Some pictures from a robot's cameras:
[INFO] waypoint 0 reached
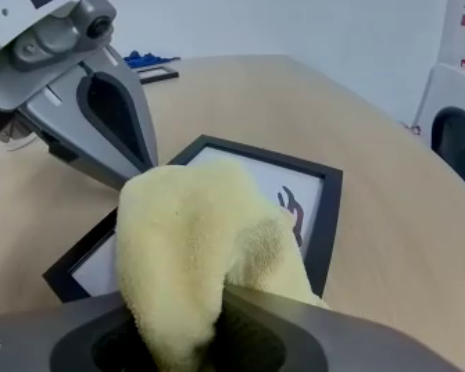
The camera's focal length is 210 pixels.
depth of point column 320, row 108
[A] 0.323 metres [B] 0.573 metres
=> A
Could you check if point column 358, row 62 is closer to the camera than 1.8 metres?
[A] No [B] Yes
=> B
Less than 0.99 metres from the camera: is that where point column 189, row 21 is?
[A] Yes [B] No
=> A
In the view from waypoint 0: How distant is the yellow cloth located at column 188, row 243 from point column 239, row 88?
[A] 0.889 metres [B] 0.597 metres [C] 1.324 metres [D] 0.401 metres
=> D
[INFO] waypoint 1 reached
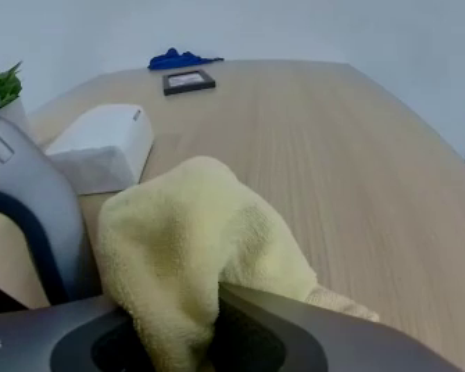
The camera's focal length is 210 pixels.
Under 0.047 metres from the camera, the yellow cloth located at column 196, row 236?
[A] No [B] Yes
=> A
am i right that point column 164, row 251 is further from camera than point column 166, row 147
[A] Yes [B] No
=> B
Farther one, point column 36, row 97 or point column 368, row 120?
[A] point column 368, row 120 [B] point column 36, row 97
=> B
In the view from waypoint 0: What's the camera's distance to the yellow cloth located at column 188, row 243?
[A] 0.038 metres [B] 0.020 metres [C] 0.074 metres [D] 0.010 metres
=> C
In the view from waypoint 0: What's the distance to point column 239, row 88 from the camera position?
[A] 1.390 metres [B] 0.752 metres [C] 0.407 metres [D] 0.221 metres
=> C
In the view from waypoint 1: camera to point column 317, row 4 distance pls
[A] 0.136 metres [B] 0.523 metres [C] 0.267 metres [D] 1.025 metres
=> B
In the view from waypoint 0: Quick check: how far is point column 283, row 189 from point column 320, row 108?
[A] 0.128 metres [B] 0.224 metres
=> B
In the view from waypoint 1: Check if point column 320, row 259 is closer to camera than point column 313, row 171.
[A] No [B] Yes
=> B
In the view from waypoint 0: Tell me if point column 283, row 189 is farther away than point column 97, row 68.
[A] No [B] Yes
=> B
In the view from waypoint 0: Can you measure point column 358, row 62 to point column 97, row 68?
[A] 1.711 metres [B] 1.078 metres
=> B
